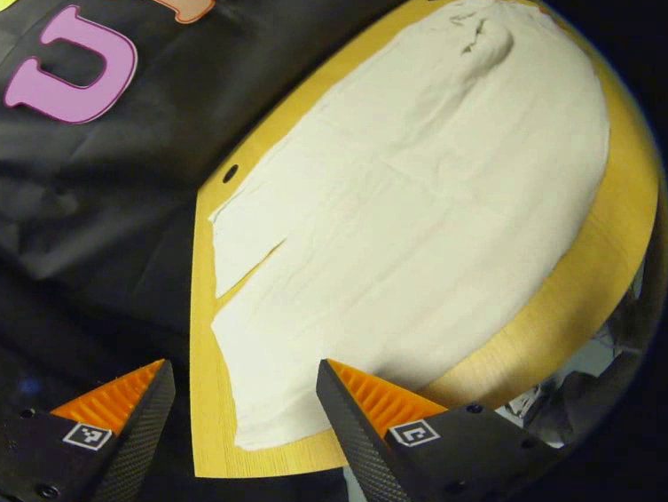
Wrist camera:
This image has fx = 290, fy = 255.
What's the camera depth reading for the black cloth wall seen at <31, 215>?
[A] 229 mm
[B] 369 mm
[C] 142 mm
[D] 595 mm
[B]
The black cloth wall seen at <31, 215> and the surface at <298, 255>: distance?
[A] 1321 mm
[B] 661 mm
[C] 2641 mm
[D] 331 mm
[B]
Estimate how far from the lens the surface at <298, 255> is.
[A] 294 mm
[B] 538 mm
[A]
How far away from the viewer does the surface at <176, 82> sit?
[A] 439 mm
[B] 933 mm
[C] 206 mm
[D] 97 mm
[A]
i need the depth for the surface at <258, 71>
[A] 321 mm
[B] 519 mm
[B]
